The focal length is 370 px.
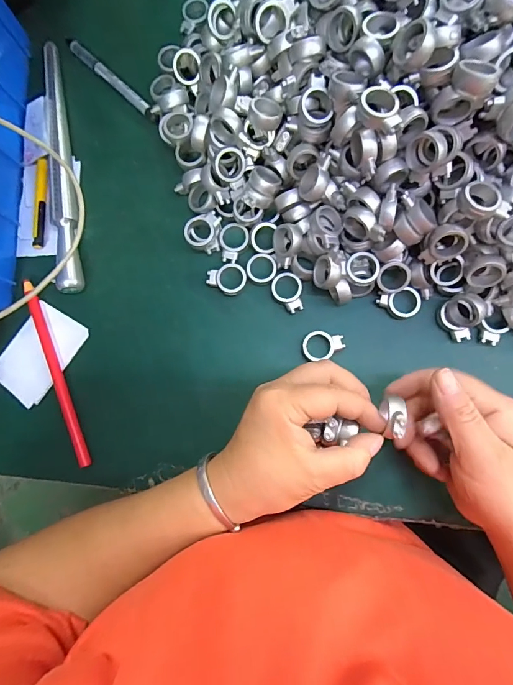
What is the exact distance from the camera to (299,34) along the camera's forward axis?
266mm

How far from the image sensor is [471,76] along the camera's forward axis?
23.1cm

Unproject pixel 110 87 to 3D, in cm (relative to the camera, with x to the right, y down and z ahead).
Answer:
(-13.4, -23.4, 34.4)

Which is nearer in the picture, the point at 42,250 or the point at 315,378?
the point at 315,378

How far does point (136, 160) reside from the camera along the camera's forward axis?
34.6 cm

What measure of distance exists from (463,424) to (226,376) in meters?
0.179

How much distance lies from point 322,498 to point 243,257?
210mm

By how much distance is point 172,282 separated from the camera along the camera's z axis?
33.3 centimetres

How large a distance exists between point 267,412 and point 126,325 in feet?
0.572

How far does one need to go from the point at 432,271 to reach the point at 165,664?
29.2cm

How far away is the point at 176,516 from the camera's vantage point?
9.19 inches

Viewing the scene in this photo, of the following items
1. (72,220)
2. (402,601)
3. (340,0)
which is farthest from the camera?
(72,220)

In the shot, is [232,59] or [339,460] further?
[232,59]

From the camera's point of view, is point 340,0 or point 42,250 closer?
point 340,0

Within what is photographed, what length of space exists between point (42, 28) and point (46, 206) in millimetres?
185

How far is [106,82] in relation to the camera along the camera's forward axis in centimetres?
34.5

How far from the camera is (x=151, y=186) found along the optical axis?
34.4cm

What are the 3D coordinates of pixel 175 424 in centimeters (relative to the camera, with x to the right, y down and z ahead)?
(-7.0, 7.0, 32.2)

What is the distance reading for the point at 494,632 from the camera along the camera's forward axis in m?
0.194

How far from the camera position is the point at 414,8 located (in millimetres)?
257

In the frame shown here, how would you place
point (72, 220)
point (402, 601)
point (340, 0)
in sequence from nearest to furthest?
point (402, 601) → point (340, 0) → point (72, 220)

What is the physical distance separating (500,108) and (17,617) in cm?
41.2

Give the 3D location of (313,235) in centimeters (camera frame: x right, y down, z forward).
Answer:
(4.5, -8.4, 29.3)
